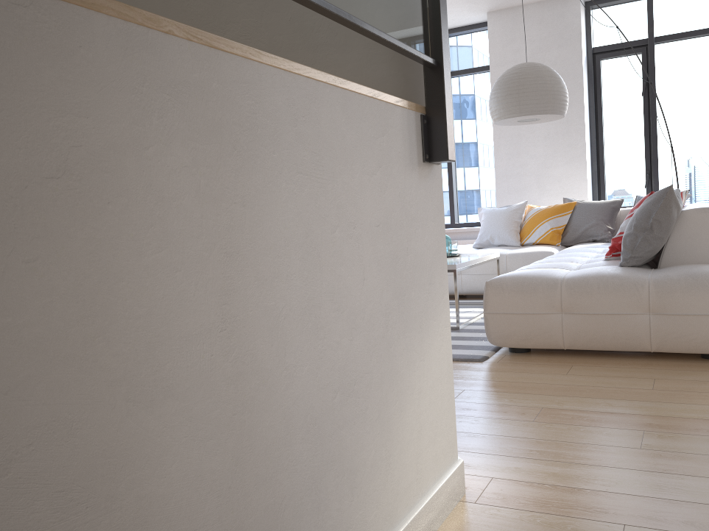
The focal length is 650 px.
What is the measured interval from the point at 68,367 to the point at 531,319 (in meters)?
2.96

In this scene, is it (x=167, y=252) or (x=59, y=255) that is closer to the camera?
(x=59, y=255)

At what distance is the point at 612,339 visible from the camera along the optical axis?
3230mm

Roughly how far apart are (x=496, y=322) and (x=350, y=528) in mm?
2372

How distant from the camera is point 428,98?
165 centimetres

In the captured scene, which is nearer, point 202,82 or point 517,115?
point 202,82

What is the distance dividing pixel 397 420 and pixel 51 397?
898 mm

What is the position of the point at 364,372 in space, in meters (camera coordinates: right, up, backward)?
(0.02, -0.22, -1.32)

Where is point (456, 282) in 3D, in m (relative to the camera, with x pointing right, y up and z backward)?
(0.67, -0.11, -4.29)

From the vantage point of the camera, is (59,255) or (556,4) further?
(556,4)

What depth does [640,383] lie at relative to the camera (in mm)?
2789

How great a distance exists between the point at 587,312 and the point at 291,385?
253 cm

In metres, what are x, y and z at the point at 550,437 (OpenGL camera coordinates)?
(0.66, -0.58, -2.20)

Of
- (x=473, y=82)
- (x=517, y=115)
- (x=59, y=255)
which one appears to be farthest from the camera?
(x=473, y=82)

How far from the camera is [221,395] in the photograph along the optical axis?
3.03ft

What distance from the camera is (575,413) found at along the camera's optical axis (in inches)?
96.2

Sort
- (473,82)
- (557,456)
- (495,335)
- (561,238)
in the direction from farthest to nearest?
(473,82), (561,238), (495,335), (557,456)

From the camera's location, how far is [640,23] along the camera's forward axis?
23.0ft

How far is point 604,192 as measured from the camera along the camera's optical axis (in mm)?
7301

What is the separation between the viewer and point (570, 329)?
3.32 meters

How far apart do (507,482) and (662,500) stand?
15.9 inches

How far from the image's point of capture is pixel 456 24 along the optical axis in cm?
770

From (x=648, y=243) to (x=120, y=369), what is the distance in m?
3.24
